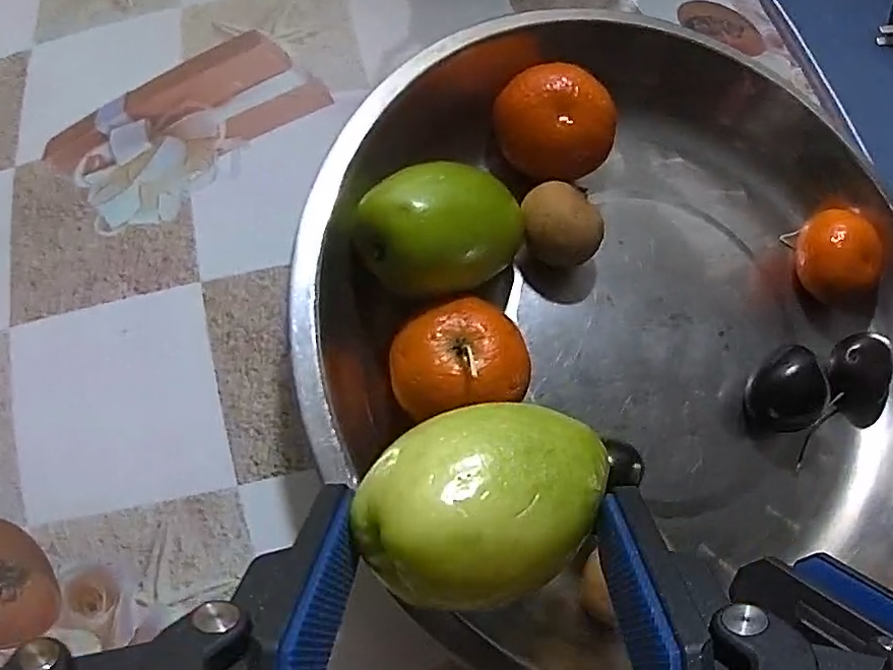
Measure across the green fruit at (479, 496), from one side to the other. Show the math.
Physical size ≈ 3.7 cm
Edge pixels: (418, 425), (551, 578)
Size in the image = √((551 − 418)² + (578 − 425)²) = 203 px
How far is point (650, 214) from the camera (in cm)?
22.0
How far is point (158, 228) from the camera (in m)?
0.18
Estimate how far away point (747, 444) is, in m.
0.20
